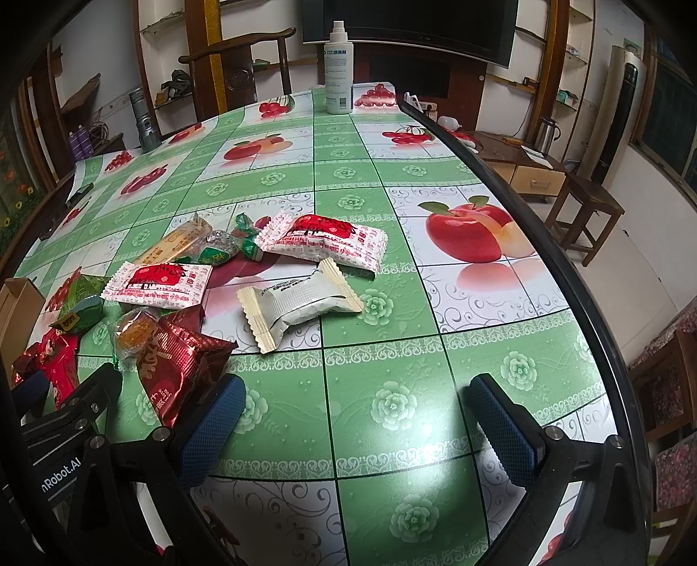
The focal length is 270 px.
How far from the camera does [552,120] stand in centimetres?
123.7

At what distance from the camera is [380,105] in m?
0.397

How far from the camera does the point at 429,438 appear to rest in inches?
3.92

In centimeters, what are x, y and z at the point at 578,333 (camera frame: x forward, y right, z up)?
(12.4, 14.1, -2.1)

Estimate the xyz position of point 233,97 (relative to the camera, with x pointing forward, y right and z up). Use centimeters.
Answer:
(74.7, -47.6, 79.4)

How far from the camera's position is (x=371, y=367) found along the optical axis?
121 millimetres

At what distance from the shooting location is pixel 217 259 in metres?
0.153

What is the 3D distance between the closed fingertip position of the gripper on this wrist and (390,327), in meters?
0.029

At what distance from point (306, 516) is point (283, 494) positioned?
0.013 m

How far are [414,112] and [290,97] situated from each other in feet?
0.770

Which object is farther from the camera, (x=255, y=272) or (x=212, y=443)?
(x=255, y=272)

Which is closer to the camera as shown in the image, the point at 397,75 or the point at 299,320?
the point at 299,320

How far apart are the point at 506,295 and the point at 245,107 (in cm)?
55.1

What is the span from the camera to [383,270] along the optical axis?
156 mm

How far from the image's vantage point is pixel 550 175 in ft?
4.336

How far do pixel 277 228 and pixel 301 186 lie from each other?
8.1 centimetres

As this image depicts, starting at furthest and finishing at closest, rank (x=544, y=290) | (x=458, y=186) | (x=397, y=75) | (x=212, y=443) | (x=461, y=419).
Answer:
1. (x=397, y=75)
2. (x=458, y=186)
3. (x=544, y=290)
4. (x=461, y=419)
5. (x=212, y=443)

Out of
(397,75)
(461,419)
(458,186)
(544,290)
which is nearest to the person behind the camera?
(461,419)

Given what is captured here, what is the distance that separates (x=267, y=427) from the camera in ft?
0.336

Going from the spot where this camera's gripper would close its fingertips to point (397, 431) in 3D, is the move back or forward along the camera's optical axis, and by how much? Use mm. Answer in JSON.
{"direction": "back", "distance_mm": 27}

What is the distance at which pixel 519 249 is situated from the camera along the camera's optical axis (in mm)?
167

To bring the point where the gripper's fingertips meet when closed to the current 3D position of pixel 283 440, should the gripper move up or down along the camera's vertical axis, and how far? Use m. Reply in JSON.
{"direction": "down", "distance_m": 0.023}

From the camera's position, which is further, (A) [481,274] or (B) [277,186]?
(B) [277,186]

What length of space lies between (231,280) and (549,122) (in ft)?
7.322

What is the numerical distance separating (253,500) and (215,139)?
1.524ft

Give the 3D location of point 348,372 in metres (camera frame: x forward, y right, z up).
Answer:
(0.119, -0.003, -0.033)

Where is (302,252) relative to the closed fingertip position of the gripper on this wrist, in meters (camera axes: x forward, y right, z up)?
(0.022, -0.031, 0.064)
